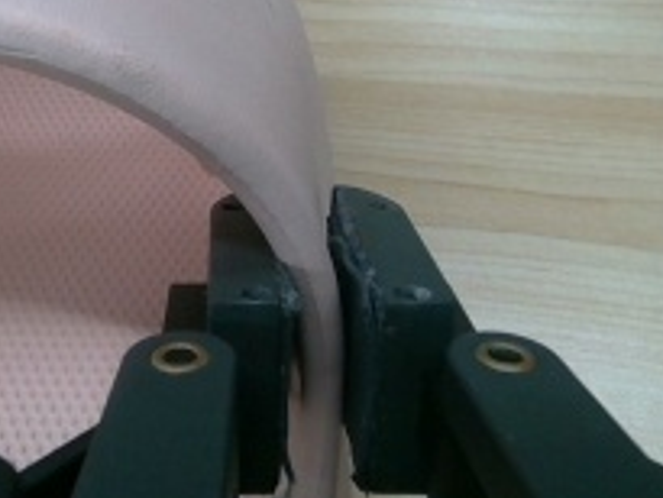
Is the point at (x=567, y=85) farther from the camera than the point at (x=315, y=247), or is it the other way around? the point at (x=567, y=85)
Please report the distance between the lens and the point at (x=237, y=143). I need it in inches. 3.1 inches
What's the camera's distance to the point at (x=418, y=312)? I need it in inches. 3.1 inches
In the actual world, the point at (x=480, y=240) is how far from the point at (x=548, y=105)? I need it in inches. 1.9 inches
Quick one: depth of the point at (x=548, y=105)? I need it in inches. 8.5 inches
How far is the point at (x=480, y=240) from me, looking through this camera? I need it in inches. 7.9 inches
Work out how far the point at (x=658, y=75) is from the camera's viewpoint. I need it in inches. 8.5 inches
